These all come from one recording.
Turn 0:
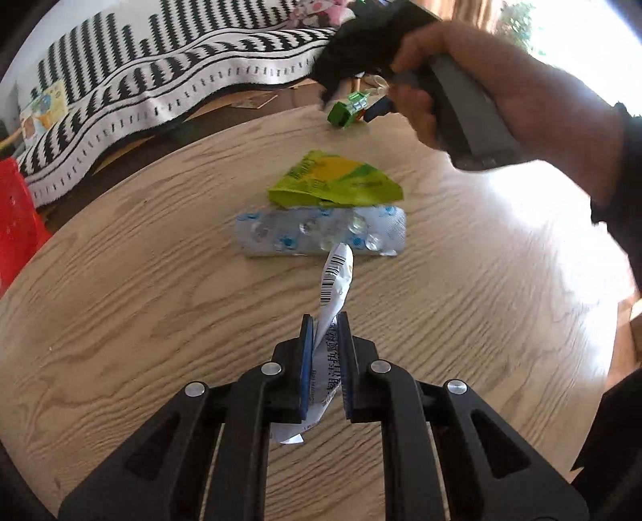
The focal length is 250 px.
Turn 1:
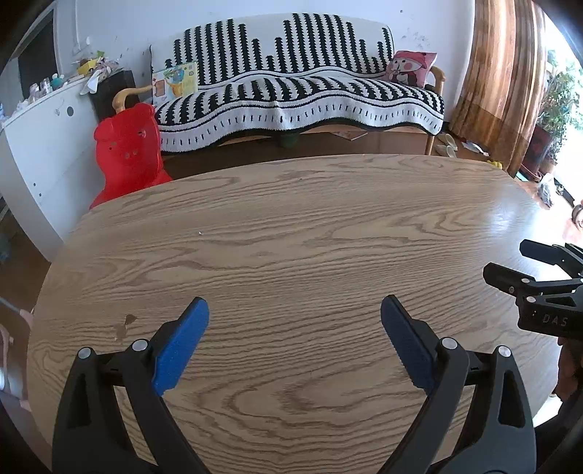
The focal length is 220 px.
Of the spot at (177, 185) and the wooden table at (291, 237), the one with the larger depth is the spot at (177, 185).
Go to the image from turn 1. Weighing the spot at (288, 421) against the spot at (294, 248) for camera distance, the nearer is the spot at (288, 421).
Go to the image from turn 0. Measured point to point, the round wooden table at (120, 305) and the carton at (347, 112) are twelve inches apart.
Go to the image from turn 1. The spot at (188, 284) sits nine inches from the camera.
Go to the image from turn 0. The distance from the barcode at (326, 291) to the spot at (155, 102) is thirty inches.
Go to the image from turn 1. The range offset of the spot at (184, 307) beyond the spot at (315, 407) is three inches.
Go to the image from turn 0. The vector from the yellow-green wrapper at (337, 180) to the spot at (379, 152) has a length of five inches.
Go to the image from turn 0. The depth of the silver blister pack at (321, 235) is six inches.
